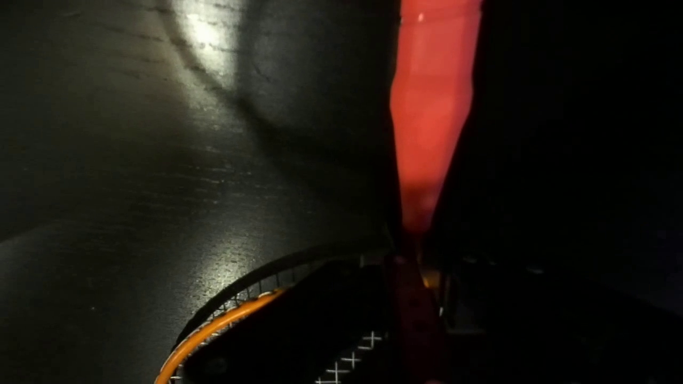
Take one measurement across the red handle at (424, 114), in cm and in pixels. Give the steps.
True size ≈ 2.6 cm
Opposite edges: (391, 111), (466, 118)
Apparent size = √((466 - 391)² + (118 - 111)²) = 75 px
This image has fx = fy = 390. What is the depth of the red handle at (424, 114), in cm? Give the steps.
Depth = focal length · true size / apparent size = 390 · 2.6 / 75 = 13.5 cm
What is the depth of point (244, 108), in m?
0.156
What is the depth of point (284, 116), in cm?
15.6
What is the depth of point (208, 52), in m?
0.147
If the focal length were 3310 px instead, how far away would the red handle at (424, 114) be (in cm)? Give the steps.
Depth = focal length · true size / apparent size = 3310 · 2.6 / 75 = 114.7 cm
